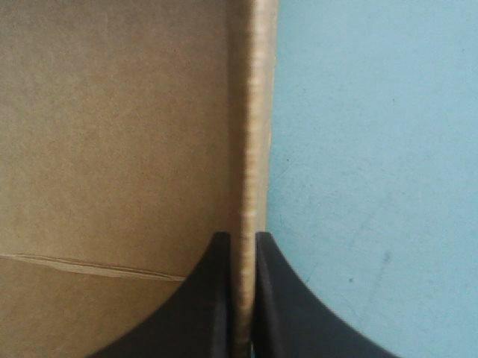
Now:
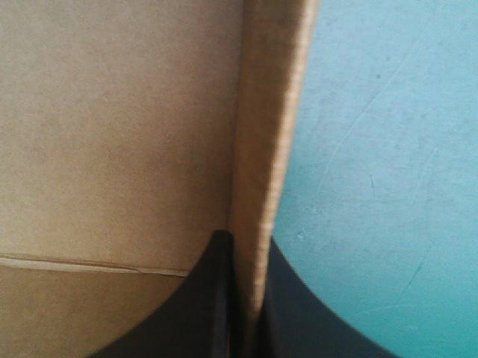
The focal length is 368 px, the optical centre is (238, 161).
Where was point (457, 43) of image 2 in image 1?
[329, 150]
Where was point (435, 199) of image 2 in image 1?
[317, 234]
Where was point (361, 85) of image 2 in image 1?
[278, 163]
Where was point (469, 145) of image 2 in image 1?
[336, 205]
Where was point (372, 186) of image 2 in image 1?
[280, 220]
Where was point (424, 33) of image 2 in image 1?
[312, 143]
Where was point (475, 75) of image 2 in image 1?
[339, 167]
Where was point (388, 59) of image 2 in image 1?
[293, 152]
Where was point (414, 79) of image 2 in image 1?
[306, 165]
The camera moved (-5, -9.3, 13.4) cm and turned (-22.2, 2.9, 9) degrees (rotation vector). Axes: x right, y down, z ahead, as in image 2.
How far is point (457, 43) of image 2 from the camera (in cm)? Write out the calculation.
Match in image 1: (329, 150)
Lens distortion: small
Corrected for the turn = (329, 150) rotated by (22.2, -2.9, -9) degrees = (302, -15)
Shift in x = 302 - 457 = -155 px
Pixels from centre = 302 - 238 = 64 px
Depth = (focal length · move right - pixels from centre · move ahead) / shift = (368 · (-5) - 64 · 13.4) / (-155) = (-1840 - 857.6) / (-155) = -2697.6 / (-155) = 17.4 cm
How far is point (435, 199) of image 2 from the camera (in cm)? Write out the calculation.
Match in image 1: (317, 234)
Lens distortion: small
Corrected for the turn = (317, 234) rotated by (22.2, -2.9, -9) degrees = (297, 78)
Shift in x = 297 - 435 = -138 px
Pixels from centre = 297 - 238 = 59 px
Depth = (focal length · move right - pixels from centre · move ahead) / shift = (368 · (-5) - 59 · 13.4) / (-138) = (-1840 - 790.6) / (-138) = -2630.6 / (-138) = 19.1 cm
